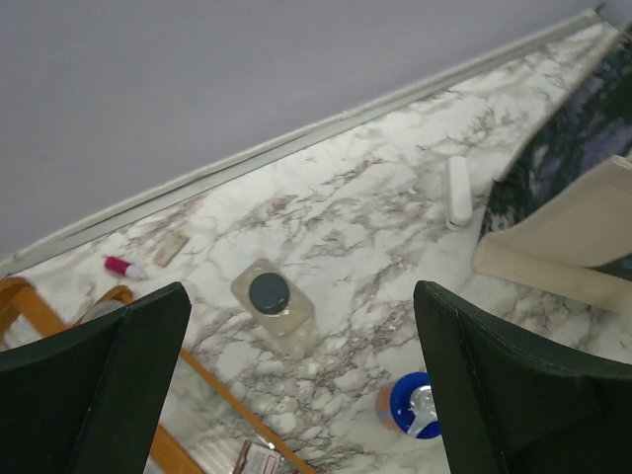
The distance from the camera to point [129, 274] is 20.6 inches.
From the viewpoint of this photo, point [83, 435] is 3.3 inches away.
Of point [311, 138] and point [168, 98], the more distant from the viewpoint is point [311, 138].
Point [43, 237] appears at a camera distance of 22.4 inches.
